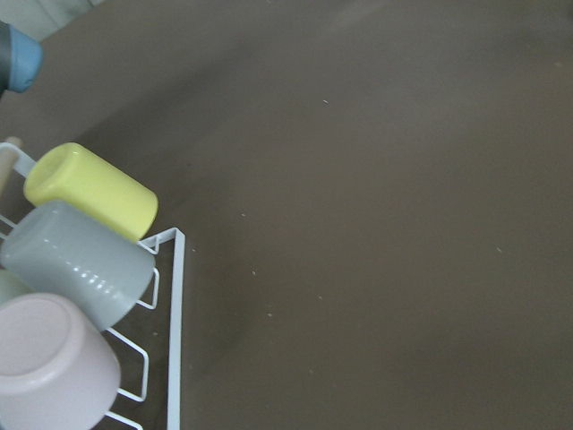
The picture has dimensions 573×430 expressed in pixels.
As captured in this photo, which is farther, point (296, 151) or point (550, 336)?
point (296, 151)

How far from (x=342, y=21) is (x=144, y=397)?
495 millimetres

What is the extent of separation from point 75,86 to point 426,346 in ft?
2.58

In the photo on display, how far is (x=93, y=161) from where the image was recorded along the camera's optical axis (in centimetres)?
35.9

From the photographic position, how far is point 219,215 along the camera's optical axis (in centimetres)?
43.5

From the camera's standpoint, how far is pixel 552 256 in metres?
0.28

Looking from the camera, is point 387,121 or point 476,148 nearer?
point 476,148

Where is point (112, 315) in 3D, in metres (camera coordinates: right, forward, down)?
(-0.124, 0.294, 0.073)

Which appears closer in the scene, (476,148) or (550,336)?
(550,336)

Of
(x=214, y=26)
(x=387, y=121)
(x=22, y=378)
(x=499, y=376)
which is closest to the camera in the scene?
(x=22, y=378)

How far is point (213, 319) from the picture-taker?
1.196 feet

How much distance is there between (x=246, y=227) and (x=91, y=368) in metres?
0.21

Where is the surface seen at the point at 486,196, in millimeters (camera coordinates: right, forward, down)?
(157, 326, -13)

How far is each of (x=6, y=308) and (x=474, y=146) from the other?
1.181 ft

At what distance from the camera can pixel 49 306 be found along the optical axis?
231mm

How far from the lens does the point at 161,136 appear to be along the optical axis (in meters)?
0.57

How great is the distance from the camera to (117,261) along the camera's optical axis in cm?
30.3

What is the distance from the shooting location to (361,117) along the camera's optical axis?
0.43 m

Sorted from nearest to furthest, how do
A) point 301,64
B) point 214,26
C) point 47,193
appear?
1. point 47,193
2. point 301,64
3. point 214,26

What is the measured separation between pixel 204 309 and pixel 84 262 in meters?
0.12

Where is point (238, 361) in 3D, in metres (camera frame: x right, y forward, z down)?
(-0.039, 0.332, 0.118)

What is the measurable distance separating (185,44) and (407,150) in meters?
0.48

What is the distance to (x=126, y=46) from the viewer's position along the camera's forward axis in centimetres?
80.0
